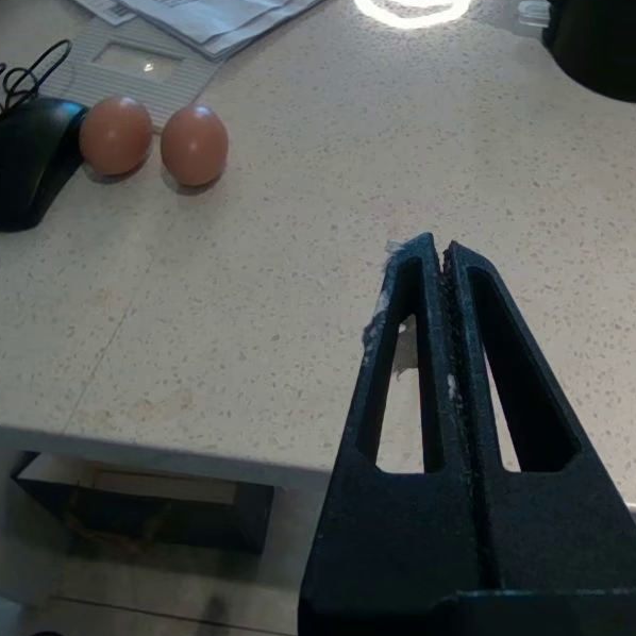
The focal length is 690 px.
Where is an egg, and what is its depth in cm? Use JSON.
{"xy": [193, 145], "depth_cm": 44.7}
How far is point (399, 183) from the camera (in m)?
0.47
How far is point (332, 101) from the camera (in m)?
0.52
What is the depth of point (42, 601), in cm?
118.5
